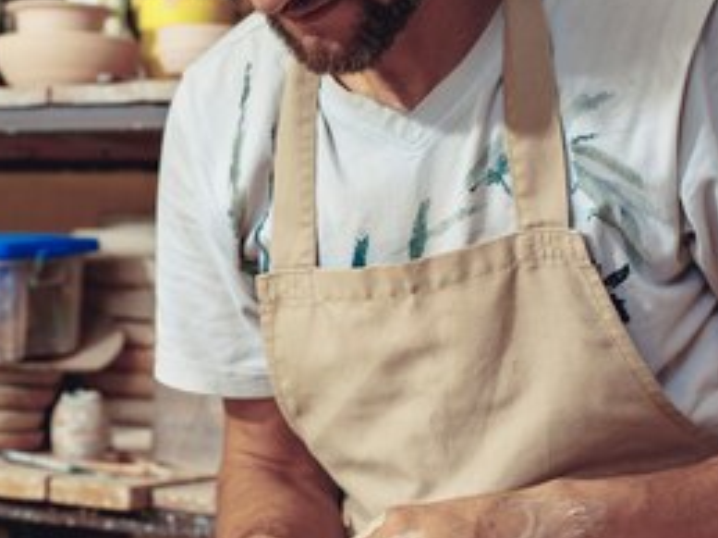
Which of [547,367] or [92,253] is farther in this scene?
[92,253]

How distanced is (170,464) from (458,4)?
138 cm

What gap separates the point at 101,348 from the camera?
297cm

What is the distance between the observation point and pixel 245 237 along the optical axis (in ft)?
6.11

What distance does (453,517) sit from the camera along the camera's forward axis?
1.37 meters

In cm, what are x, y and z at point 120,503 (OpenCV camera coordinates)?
(-40, 40, 260)

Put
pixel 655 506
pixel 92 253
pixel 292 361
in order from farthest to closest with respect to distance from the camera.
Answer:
pixel 92 253 → pixel 292 361 → pixel 655 506

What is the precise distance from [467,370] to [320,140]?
0.32 m

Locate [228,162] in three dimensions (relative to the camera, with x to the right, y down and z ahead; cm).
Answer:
(-15, -13, 185)

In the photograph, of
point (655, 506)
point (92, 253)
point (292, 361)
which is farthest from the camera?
point (92, 253)

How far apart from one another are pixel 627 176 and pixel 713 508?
0.35m

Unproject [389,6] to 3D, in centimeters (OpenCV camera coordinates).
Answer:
(3, -27, 161)

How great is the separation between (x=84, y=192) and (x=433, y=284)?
3.03 meters

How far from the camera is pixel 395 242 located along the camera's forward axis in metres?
1.73

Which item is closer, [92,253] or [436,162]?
[436,162]

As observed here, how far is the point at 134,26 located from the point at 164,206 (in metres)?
1.12

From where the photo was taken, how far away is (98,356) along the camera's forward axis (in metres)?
2.95

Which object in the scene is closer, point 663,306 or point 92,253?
point 663,306

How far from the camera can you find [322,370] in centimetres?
176

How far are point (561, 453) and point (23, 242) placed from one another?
4.71 feet

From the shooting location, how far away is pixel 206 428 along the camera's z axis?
2860 mm

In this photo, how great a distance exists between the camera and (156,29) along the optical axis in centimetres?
279

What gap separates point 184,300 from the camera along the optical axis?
1939 mm
